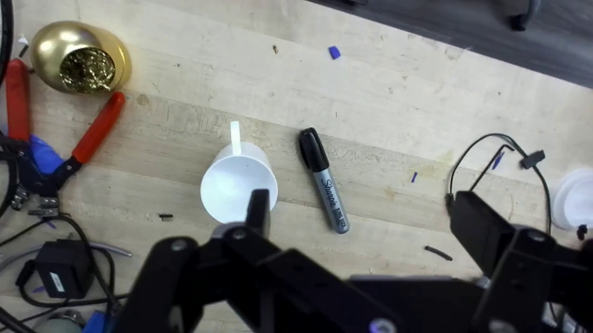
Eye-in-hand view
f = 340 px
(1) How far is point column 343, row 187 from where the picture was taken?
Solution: 431 millimetres
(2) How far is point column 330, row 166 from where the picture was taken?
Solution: 420 millimetres
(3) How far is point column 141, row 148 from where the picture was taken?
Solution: 384 millimetres
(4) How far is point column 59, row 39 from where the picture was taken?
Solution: 287 millimetres
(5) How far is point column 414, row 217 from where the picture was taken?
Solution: 457 millimetres
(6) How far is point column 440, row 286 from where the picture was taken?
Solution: 94 millimetres
